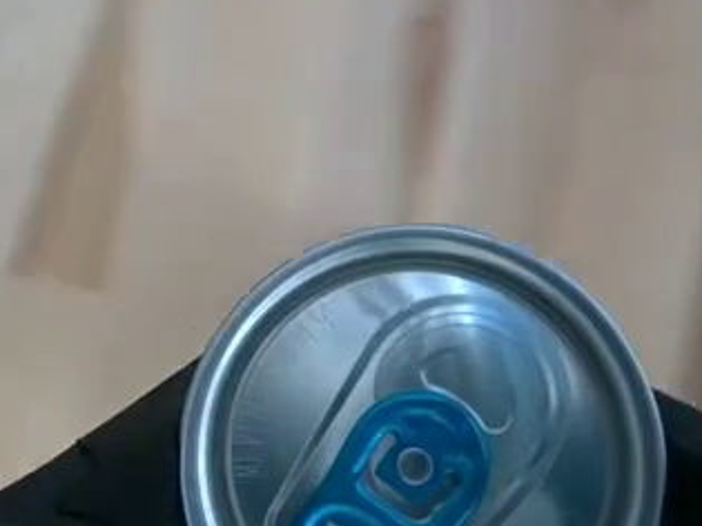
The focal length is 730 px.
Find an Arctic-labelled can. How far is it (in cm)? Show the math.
Location: (424, 446)
Opposite edges: (183, 445), (663, 445)
Size in pixels = 663 - 183 = 480 px
Actual size: about 4.9 cm
Distance = focal length * actual size / size in pixels = 730 * 4.9 / 480 = 7.5 cm
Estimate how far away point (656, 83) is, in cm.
22.1
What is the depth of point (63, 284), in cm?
22.7
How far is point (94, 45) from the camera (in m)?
0.226
